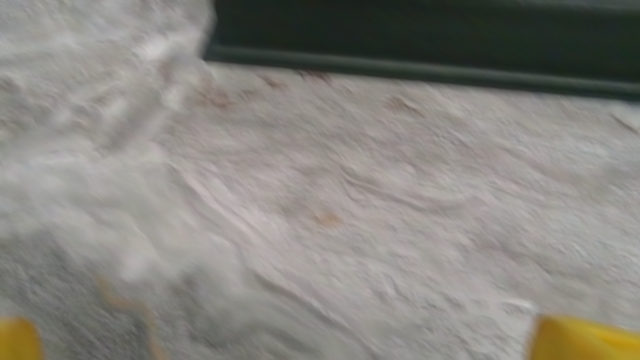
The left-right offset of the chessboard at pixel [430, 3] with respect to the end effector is 5.5 centimetres right.
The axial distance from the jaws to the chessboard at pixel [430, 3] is 12.0 centimetres.
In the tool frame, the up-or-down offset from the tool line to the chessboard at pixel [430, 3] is 4.8 centimetres up.
